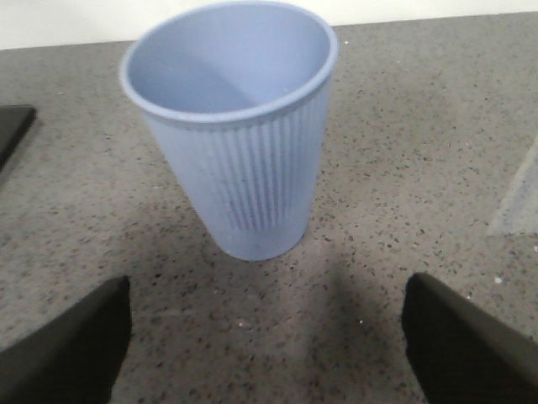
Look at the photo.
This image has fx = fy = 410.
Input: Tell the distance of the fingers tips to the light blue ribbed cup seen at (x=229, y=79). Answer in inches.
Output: Around 4.9 inches to the light blue ribbed cup seen at (x=229, y=79).
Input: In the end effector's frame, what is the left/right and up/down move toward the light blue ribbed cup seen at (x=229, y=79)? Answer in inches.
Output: To center the light blue ribbed cup seen at (x=229, y=79) on the tool axis, the gripper moves 0.8 inches left and 2.1 inches up.
